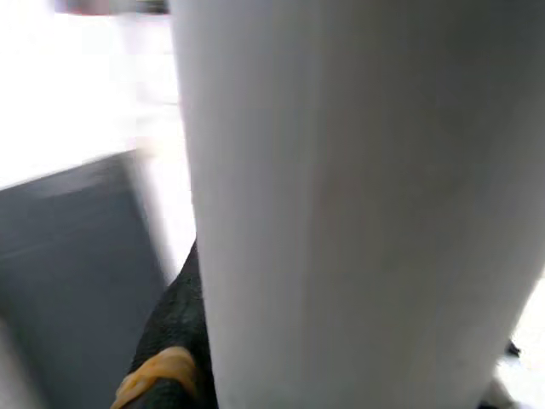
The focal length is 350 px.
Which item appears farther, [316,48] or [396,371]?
[396,371]

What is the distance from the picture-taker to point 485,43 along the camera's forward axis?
3.9cm

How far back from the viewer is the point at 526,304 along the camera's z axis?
62 millimetres

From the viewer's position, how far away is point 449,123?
0.139 ft

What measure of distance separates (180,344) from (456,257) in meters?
0.049

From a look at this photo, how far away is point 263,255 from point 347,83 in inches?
1.10

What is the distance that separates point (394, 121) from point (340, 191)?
0.037ft

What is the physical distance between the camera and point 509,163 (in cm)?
4.5

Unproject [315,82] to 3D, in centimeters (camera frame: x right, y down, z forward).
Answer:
(0.5, -1.4, 4.2)

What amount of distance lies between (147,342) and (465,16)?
68mm

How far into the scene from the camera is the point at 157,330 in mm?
63

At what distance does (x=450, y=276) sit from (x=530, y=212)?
0.014 metres

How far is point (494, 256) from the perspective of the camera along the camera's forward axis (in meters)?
0.052

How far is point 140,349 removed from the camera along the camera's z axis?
0.202 ft

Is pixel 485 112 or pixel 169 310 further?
pixel 169 310

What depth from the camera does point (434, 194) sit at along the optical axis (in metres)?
0.046

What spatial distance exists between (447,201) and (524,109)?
0.047 ft

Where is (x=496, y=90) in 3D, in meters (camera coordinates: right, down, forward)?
(0.027, -0.013, 0.041)

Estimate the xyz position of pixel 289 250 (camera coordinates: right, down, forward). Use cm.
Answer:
(0.3, 0.8, 5.2)

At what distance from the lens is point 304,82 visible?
0.138 ft
